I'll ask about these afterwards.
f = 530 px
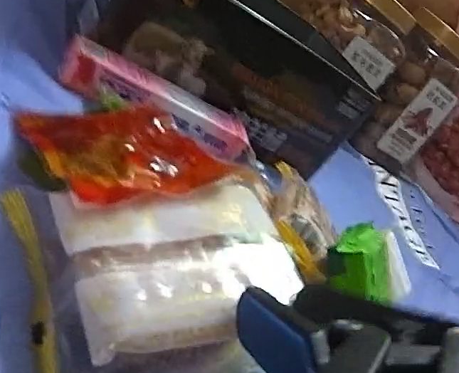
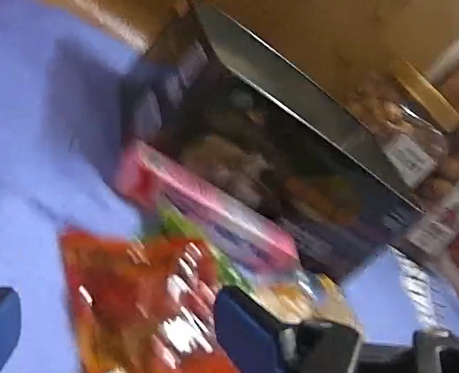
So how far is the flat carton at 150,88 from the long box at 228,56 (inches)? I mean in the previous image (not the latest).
Approximately 2.2 in
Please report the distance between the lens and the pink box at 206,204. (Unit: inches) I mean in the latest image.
Approximately 11.3 in
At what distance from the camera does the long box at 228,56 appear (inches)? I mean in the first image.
Approximately 12.2 in
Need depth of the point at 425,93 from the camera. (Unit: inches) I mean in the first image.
Approximately 20.5 in
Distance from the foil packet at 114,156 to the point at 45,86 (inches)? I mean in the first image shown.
Approximately 3.3 in
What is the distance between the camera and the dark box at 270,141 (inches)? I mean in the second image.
Approximately 11.7 in
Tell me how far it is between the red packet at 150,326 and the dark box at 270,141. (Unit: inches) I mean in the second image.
Approximately 5.3 in
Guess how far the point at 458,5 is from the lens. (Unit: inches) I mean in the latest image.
Approximately 19.6 in
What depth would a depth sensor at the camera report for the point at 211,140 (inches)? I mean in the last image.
Approximately 11.4 in
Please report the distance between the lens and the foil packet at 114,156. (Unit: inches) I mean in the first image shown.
Approximately 7.7 in
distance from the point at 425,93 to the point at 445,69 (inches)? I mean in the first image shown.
Approximately 1.4 in
